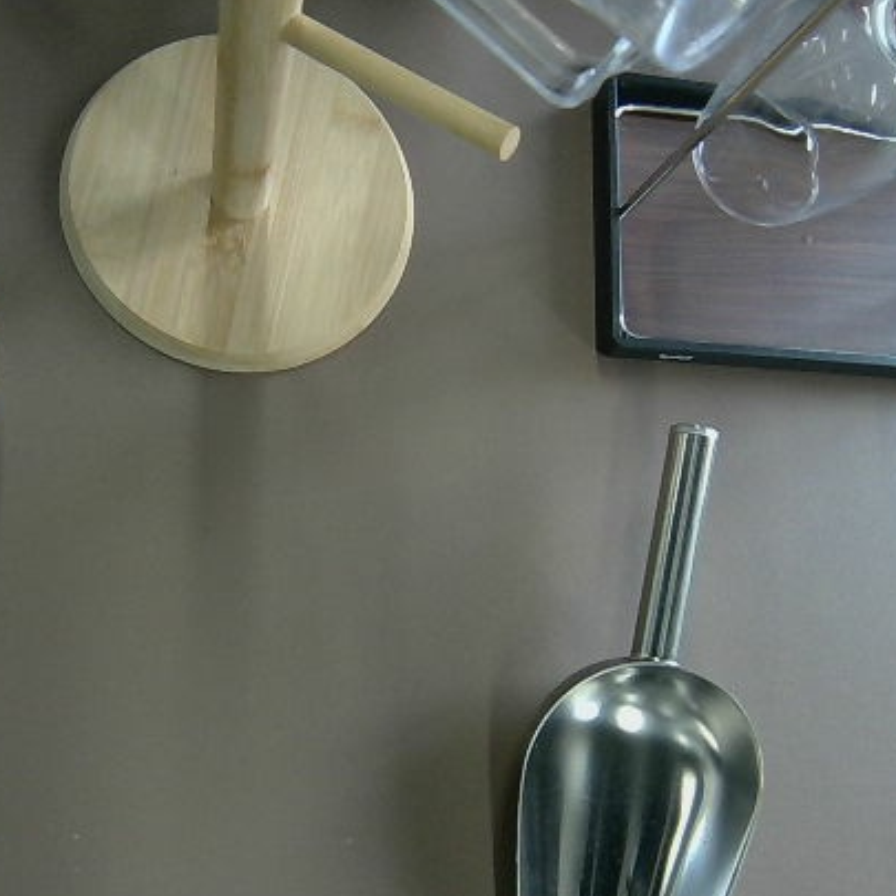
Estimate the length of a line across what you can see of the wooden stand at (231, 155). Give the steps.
Physical span ≈ 14.5 cm
Edge pixels: (126, 68), (392, 288)
Apparent span = sqrt((392 - 126)^2 + (288 - 68)^2) = 345 px
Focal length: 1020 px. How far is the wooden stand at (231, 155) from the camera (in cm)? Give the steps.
Depth = focal length * physical span / apparent span = 1020 * 14.5 / 345 = 42.9 cm
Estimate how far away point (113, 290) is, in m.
0.416
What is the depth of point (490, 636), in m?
0.432
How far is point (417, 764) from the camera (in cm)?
41.8
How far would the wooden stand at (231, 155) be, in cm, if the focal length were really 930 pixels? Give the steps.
Depth = focal length * physical span / apparent span = 930 * 14.5 / 345 = 39.1 cm
